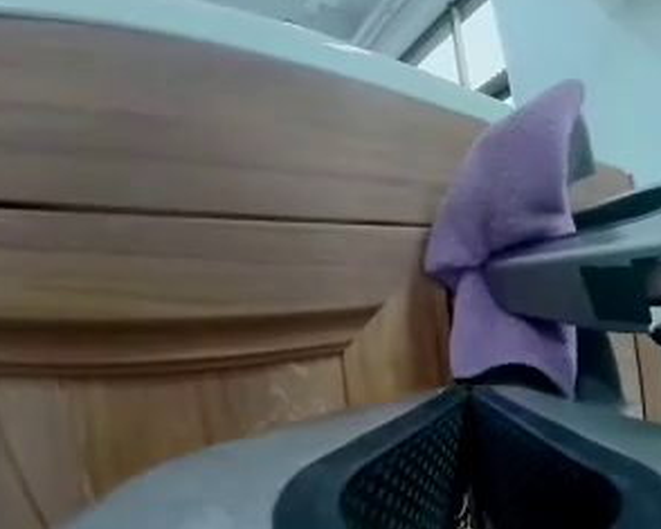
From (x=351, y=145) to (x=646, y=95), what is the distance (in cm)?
266.9

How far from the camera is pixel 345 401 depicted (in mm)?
137

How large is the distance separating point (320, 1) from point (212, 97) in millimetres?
5790

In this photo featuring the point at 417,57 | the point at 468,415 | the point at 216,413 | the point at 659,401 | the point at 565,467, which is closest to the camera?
the point at 565,467

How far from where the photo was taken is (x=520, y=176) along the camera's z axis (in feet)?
0.368

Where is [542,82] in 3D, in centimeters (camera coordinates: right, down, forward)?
(174.6, -160.6, 227.6)

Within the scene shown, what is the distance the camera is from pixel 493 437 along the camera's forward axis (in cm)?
8.7

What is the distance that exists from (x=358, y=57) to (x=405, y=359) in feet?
0.481

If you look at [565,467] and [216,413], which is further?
[216,413]

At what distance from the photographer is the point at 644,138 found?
151.5 cm

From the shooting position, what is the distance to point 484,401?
94 mm

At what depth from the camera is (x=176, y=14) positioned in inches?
4.98

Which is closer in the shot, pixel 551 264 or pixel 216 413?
pixel 551 264

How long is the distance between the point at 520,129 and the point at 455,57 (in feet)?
15.793

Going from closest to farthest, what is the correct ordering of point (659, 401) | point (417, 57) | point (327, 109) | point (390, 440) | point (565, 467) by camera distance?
point (565, 467), point (390, 440), point (327, 109), point (659, 401), point (417, 57)

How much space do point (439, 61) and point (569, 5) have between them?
7.996 feet

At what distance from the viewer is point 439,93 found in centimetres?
17.2

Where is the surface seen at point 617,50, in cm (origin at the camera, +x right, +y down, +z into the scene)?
(199.5, -160.6, 158.4)

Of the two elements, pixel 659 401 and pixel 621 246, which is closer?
pixel 621 246

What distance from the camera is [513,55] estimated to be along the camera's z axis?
2549 mm

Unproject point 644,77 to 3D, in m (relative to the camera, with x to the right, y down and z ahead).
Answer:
(2.058, -1.301, 1.431)

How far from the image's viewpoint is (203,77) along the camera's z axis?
128 millimetres

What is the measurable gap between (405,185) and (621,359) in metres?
0.242
